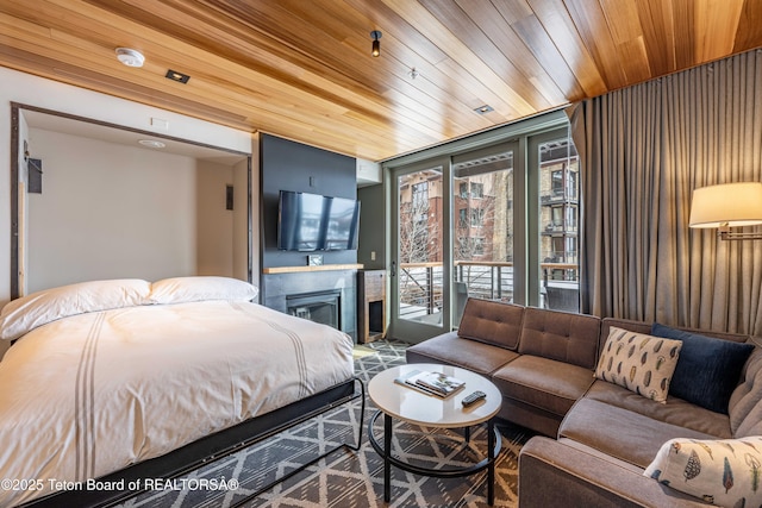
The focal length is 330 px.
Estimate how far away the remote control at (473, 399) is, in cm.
175.8
